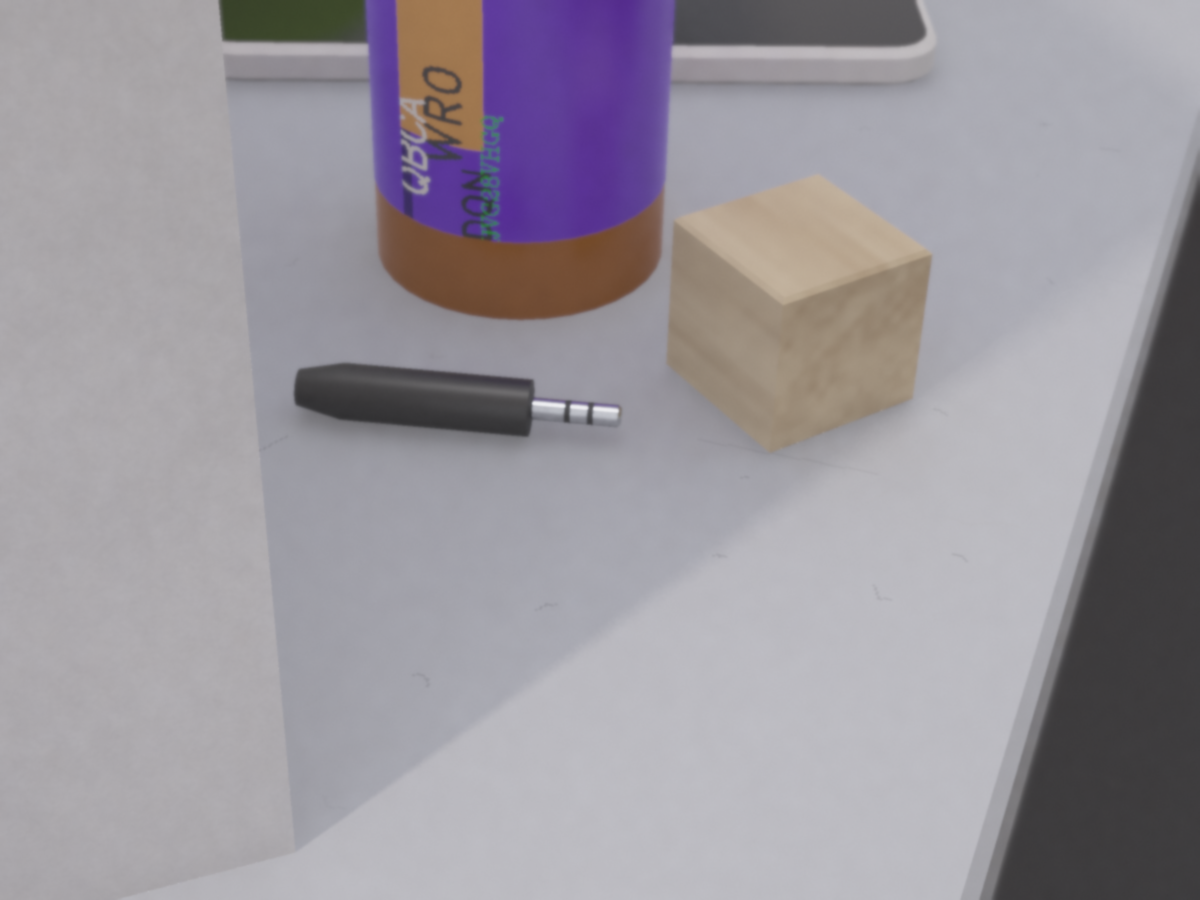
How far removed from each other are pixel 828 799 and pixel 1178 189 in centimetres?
17.7

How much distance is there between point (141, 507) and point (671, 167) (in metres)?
0.20

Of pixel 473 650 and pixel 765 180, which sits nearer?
pixel 473 650

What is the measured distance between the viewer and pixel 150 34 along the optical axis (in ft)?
0.61

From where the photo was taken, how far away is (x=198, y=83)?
0.19 metres

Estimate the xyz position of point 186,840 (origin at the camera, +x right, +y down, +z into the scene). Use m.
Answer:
(-0.048, 0.045, 0.244)

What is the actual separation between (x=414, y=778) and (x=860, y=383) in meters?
0.10

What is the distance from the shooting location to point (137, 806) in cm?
23.8

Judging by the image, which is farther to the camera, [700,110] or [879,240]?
[700,110]

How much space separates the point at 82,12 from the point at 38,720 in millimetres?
81

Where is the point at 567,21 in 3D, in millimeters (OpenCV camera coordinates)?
(-5, -65, 317)

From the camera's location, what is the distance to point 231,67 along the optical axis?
0.41m

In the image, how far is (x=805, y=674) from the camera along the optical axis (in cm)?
28.0

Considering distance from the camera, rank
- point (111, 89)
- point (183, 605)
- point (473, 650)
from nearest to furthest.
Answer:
point (111, 89)
point (183, 605)
point (473, 650)

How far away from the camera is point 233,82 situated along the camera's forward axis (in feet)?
1.36

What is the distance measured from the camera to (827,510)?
12.14 inches

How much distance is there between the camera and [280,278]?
14.02 inches
